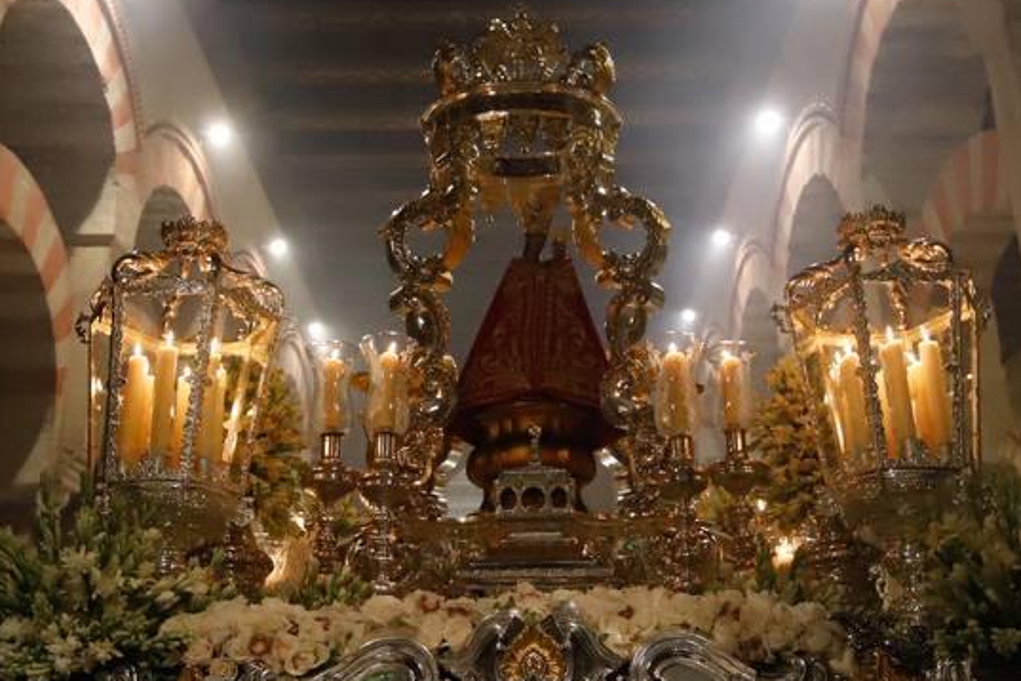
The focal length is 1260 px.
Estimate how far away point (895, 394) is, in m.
2.932
